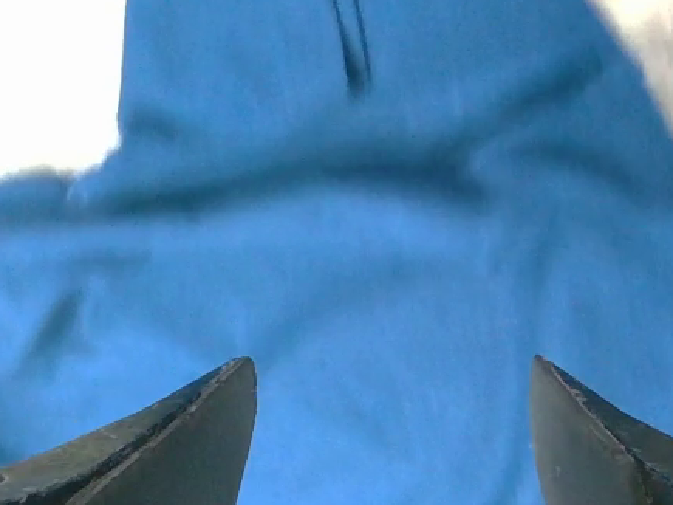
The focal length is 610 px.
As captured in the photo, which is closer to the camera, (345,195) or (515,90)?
(515,90)

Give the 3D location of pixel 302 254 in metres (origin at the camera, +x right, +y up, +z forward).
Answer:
(-0.013, -0.001, 0.242)

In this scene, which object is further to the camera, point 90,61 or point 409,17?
point 90,61

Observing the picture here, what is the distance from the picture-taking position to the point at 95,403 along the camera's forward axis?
35.1 cm

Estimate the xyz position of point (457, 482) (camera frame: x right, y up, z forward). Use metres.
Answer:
(0.056, -0.108, 0.274)

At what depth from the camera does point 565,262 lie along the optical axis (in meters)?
0.200

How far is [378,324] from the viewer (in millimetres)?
245

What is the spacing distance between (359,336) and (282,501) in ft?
0.447

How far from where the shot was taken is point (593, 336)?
209 mm

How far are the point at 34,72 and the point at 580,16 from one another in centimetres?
19.9

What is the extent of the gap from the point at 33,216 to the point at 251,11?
15.2cm

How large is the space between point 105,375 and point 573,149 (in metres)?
0.264

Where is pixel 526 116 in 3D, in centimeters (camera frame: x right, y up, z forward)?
(5.8, 4.1, 18.2)

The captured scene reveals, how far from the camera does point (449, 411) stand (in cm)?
25.3

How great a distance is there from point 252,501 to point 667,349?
0.243 metres

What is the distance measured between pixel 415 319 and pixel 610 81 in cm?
11.2

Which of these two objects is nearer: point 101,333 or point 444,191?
point 444,191

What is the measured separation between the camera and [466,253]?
213mm

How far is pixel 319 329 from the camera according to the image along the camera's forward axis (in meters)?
0.259

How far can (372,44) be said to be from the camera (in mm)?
191

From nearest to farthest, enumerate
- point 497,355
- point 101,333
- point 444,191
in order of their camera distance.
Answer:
point 444,191, point 497,355, point 101,333

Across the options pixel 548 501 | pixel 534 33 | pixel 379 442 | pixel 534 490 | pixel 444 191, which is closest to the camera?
pixel 548 501

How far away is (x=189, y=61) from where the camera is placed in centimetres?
22.0
